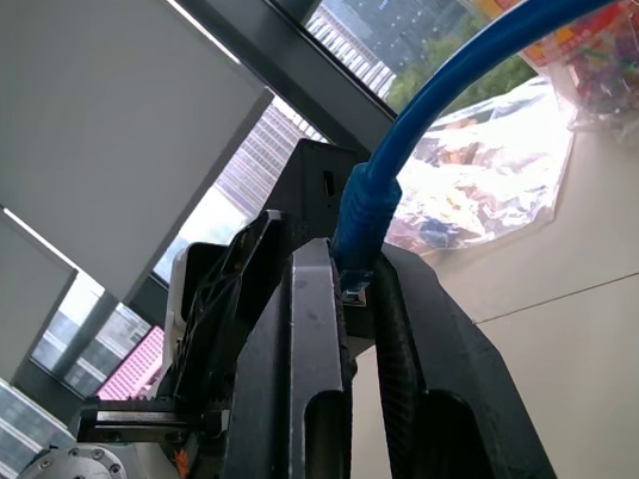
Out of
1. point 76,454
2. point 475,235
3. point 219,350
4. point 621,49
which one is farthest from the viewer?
point 475,235

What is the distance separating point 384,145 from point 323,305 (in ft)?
0.088

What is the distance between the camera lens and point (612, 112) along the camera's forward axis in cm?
37.7

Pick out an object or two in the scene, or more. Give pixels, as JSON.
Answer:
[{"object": "blue Ethernet cable", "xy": [442, 85]}]

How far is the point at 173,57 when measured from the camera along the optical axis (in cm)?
113.9

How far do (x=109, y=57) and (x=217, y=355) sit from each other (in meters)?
1.248

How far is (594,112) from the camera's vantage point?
39.3 centimetres

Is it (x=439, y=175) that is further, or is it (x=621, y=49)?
(x=439, y=175)

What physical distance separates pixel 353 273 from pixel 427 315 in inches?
0.86

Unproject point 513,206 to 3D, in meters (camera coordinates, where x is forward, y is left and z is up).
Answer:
(0.448, -0.185, 0.031)

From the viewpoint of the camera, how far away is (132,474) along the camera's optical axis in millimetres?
211

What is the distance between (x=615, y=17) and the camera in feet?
1.017

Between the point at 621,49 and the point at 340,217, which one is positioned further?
the point at 621,49

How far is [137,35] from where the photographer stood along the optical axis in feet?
3.700

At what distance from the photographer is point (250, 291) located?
13.5 centimetres

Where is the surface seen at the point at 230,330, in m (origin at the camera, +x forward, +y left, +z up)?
(0.138, 0.026, -0.027)

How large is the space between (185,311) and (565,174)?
0.354 meters

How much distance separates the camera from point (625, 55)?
33.0 cm
